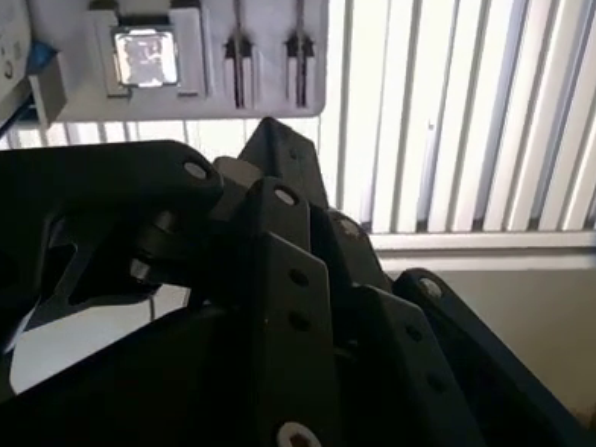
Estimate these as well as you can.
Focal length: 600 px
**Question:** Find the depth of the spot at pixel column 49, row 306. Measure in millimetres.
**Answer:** It's 91 millimetres away.

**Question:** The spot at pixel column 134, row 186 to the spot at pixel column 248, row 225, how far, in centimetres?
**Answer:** It comes to 2.2 centimetres.

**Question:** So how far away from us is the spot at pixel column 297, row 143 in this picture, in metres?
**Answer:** 0.155 metres.

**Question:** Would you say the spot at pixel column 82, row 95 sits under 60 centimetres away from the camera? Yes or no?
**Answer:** yes

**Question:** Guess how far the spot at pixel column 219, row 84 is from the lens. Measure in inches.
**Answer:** It's about 13.9 inches away.

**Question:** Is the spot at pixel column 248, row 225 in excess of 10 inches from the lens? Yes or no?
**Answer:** no

